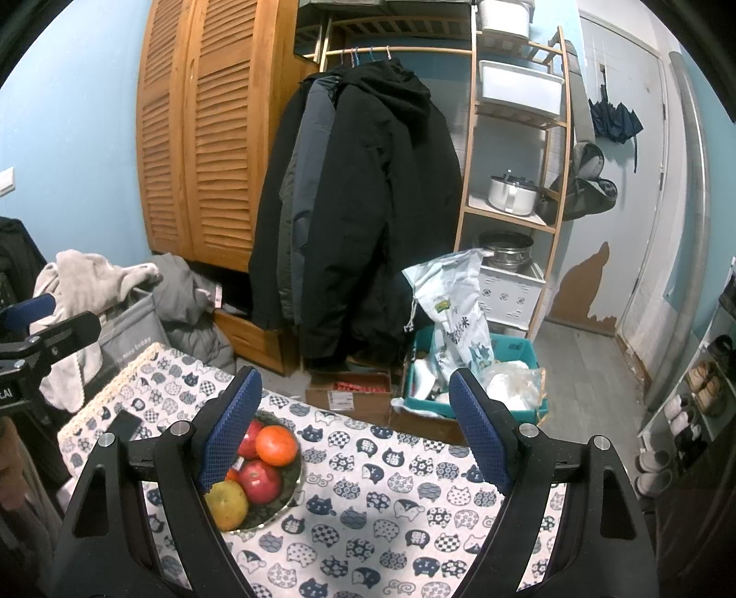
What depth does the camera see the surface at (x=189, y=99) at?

0.642 m

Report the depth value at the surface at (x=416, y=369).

0.690 m

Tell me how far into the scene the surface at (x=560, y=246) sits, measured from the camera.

0.889 m

